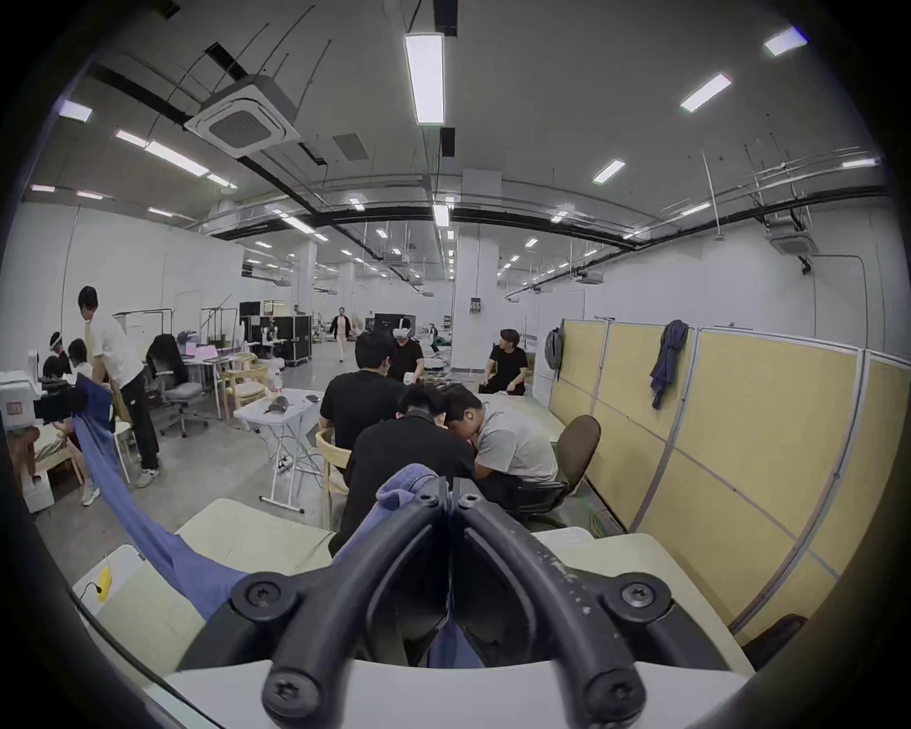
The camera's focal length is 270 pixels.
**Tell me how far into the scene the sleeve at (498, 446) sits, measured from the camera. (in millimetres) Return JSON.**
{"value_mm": 1141}

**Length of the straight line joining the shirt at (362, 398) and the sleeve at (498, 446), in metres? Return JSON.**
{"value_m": 0.638}

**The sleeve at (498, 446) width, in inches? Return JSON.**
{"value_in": 6.7}

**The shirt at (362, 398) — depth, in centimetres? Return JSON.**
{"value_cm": 114.4}

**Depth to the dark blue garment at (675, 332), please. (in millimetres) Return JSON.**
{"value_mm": 1188}

